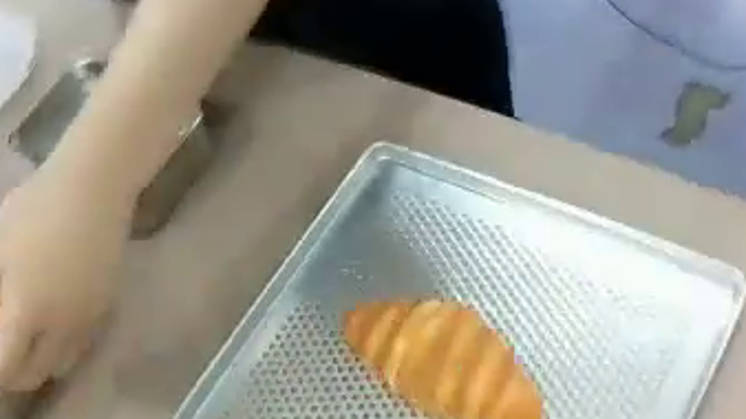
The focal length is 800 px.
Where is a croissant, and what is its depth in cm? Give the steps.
Pixel: (444, 360)
Endpoints: (409, 407), (488, 327)
Apparent size = √((488 - 409)² + (407 - 327)²) = 112 px
Actual size ≈ 7.1 cm
Depth = focal length × actual size / apparent size = 800 × 7.1 / 112 = 50.7 cm
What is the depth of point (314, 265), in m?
0.594
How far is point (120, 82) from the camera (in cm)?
44.6
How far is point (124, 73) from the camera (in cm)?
44.6
